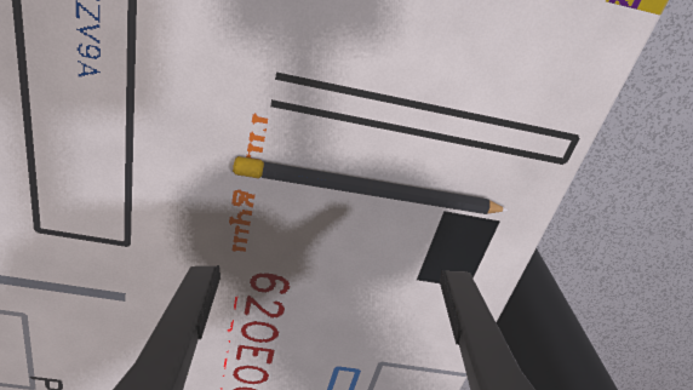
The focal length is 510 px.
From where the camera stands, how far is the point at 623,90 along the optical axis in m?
0.91

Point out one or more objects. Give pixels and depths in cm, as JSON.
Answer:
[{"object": "pencil", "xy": [362, 185], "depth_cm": 19.2}]

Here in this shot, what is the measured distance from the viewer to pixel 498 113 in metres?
0.18

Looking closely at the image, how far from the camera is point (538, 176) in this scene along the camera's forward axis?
7.89 inches

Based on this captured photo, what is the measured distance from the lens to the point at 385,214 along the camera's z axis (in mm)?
207

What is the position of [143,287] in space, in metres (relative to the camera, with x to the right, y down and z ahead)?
(-0.089, 0.040, 0.223)

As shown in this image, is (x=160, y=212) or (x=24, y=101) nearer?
(x=24, y=101)

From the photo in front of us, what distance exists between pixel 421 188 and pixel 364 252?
40mm

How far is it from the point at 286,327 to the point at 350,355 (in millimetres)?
36

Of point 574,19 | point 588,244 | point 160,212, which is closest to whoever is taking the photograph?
point 574,19

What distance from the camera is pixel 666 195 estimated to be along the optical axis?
3.409 ft

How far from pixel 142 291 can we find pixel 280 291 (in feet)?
0.20

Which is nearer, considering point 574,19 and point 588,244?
point 574,19

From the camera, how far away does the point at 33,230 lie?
205 millimetres

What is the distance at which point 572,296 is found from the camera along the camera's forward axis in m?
1.18

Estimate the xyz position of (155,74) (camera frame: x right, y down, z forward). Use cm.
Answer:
(-6.5, -4.1, 17.2)

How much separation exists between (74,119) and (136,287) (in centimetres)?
8.0

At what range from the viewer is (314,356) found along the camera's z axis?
0.821ft
